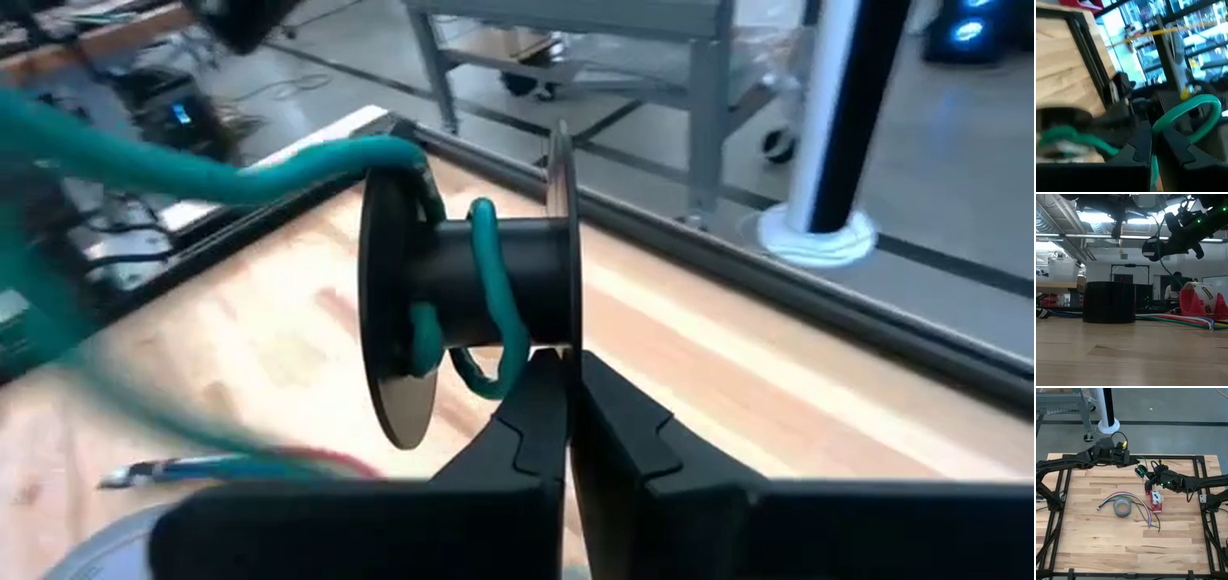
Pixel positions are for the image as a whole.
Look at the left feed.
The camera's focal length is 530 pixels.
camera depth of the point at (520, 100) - 101.9in
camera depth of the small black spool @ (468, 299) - 4.3in
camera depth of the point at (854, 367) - 12.1in
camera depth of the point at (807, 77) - 49.2in
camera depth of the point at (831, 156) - 50.7in
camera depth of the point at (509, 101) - 102.2in
